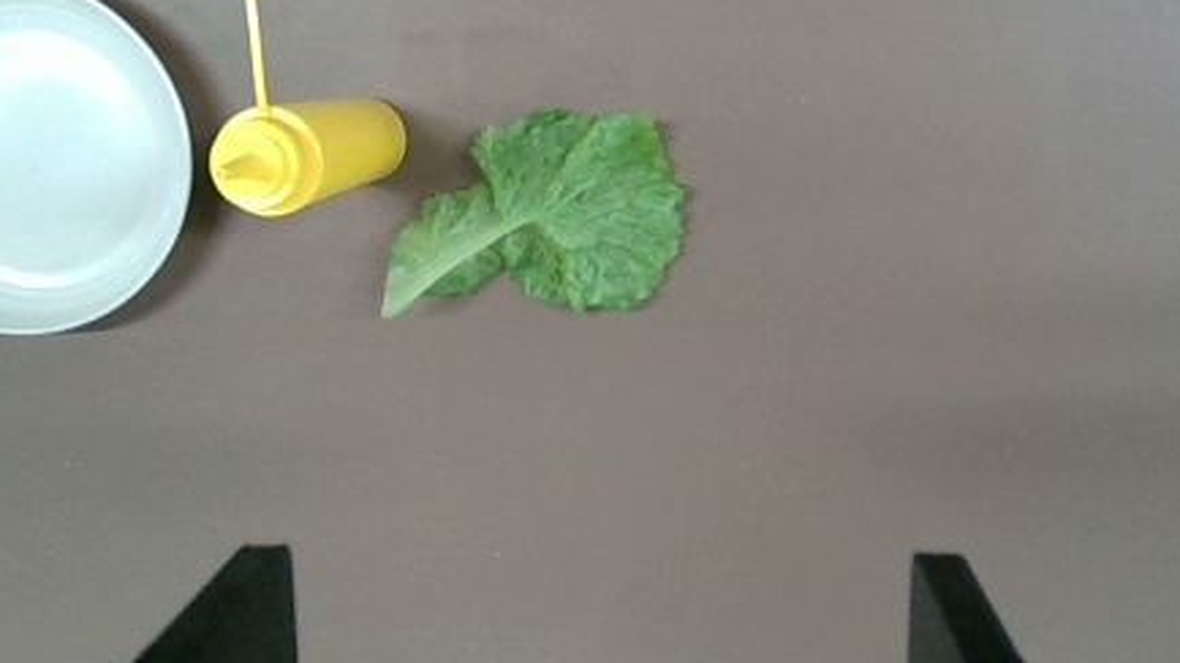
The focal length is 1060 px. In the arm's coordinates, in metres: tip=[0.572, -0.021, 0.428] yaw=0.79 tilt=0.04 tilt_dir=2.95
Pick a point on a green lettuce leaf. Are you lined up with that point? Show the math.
Green lettuce leaf: pixel (575, 210)
Going straight down, the gripper lands at: (669, 237)
Gap right in the image: about -0.051 m
Gap up in the image: about 0.016 m
Image right, in the arm's axes = (cos(yaw), sin(yaw)) = (cos(0.79), sin(0.79)) = (0.704, 0.710)
Image up, in the arm's axes = (-sin(yaw), cos(yaw)) = (-0.710, 0.704)
Move = gap right * image right + gap up * image up = -0.051 * (0.704, 0.710) + 0.016 * (-0.710, 0.704) = (-0.047, -0.025) m
Target = tip + move = (0.572, -0.021) + (-0.047, -0.025) = (0.525, -0.046) m
Length of the move = sqrt((-0.047)^2 + (-0.025)^2) = 0.053 m
Lined up (within 0.02 m)? 0.053 >= 0.02, so no
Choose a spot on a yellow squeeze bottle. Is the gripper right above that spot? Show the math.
Yellow squeeze bottle: pixel (278, 156)
Going straight down, the gripper lands at: (669, 237)
Gap right in the image: about -0.157 m
Gap up in the image: about 0.054 m
Image right, in the arm's axes = (cos(yaw), sin(yaw)) = (cos(0.79), sin(0.79)) = (0.704, 0.710)
Image up, in the arm's axes = (-sin(yaw), cos(yaw)) = (-0.710, 0.704)
Move = gap right * image right + gap up * image up = -0.157 * (0.704, 0.710) + 0.054 * (-0.710, 0.704) = (-0.149, -0.073) m
Target = tip + move = (0.572, -0.021) + (-0.149, -0.073) = (0.423, -0.094) m
Length of the move = sqrt((-0.149)^2 + (-0.073)^2) = 0.166 m
Lined up (within 0.02 m)? 0.166 >= 0.02, so no
